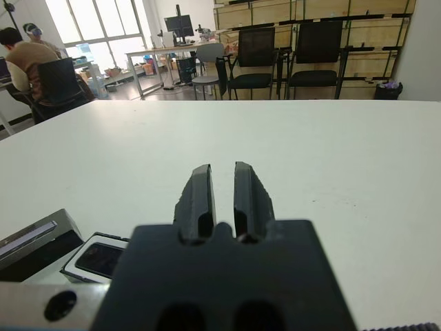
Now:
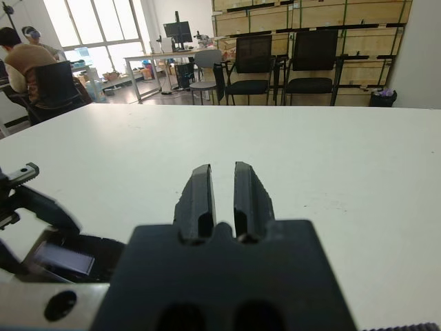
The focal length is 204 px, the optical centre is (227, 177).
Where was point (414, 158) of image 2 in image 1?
[422, 152]
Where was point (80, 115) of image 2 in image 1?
[84, 112]
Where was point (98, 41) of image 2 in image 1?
[99, 37]
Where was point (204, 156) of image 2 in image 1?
[207, 153]
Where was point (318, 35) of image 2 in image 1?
[321, 27]
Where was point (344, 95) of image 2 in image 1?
[348, 88]
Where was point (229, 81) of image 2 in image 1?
[232, 75]
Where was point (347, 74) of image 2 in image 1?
[352, 66]
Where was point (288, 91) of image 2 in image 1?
[291, 84]
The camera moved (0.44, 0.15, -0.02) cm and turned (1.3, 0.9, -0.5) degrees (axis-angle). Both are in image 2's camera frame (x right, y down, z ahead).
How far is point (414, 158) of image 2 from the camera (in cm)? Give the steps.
In image 1: (422, 152)
Lens distortion: small
With the camera's turn undone = (422, 152) rotated by (-1.3, -0.9, 0.5) degrees = (416, 159)
Shift in x = 416 - 414 = 2 px, too small to triangulate
Depth by eye ~ 33.2 cm
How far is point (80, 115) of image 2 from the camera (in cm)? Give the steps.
In image 1: (84, 112)
Lens distortion: small
With the camera's turn undone = (84, 112) rotated by (-1.3, -0.9, 0.5) degrees = (81, 115)
Shift in x = 81 - 80 = 1 px, too small to triangulate
Depth by eye ~ 74.4 cm
